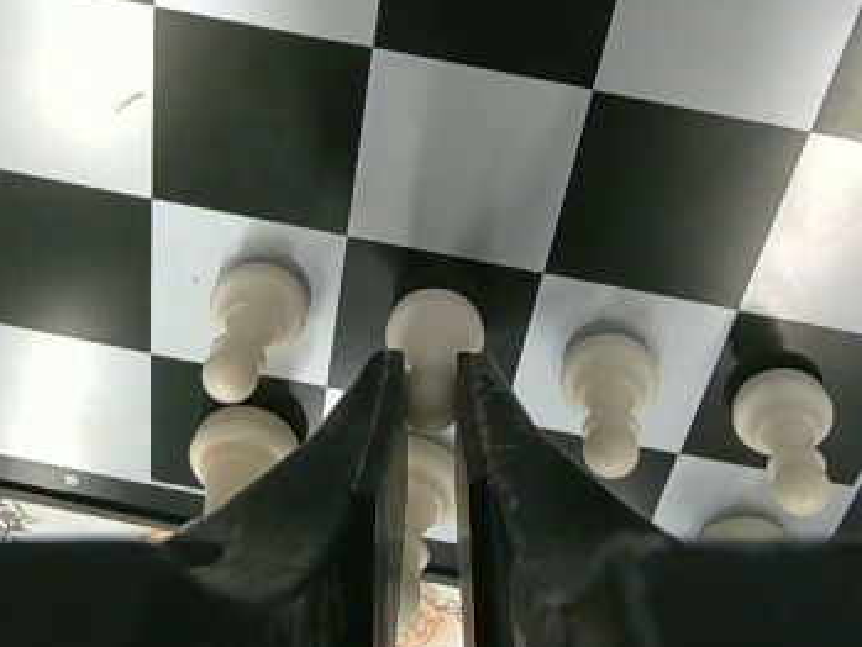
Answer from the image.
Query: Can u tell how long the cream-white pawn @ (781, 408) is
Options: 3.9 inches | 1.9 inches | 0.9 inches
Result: 0.9 inches
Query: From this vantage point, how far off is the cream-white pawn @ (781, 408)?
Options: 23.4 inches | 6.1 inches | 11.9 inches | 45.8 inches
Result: 6.1 inches
